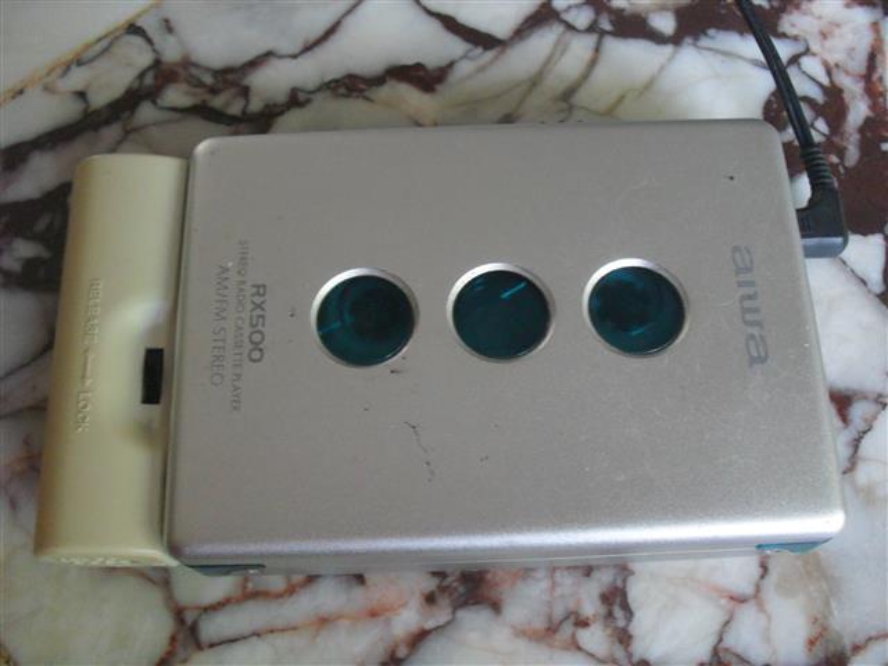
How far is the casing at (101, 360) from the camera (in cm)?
18.2
